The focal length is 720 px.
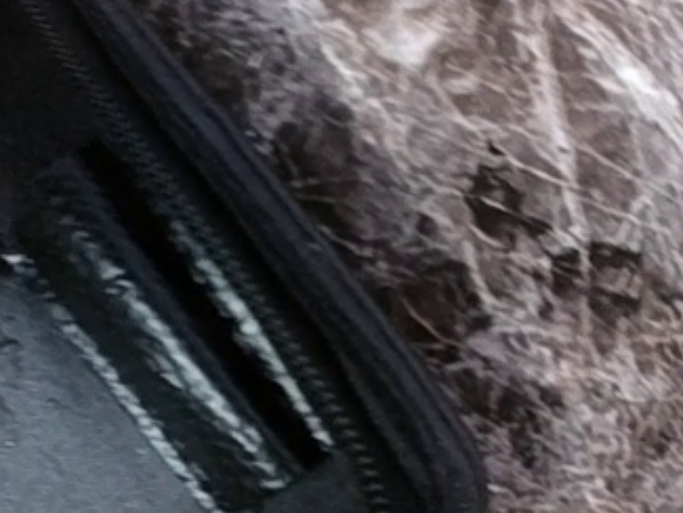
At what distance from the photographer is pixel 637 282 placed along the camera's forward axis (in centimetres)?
9.8

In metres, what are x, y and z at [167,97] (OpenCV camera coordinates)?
(-0.025, -0.023, 0.100)

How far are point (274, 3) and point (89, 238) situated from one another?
0.046 meters

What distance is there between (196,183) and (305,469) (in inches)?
1.70

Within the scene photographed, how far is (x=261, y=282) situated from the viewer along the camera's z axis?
97 millimetres

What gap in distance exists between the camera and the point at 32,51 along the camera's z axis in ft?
0.341

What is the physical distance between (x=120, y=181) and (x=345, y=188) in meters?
0.033

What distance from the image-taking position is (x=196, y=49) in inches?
4.36

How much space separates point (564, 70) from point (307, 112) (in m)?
0.038

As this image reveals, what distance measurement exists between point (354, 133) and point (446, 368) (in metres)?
0.037

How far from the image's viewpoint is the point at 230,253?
0.097 metres

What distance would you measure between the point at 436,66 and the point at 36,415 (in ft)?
0.274

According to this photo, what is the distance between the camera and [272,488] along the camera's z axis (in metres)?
0.100

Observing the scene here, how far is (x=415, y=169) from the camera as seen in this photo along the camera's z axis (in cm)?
10.4

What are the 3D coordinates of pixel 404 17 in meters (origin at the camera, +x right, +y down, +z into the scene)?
(0.010, -0.036, 0.104)

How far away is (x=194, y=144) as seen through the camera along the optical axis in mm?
100

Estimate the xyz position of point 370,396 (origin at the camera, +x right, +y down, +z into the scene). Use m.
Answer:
(0.004, 0.019, 0.097)

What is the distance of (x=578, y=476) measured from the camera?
10.1 centimetres
